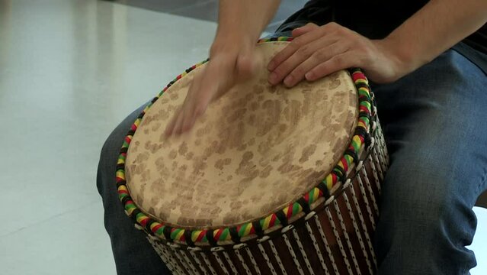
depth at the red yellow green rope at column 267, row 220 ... 1.63 metres
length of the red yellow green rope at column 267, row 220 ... 0.34 metres
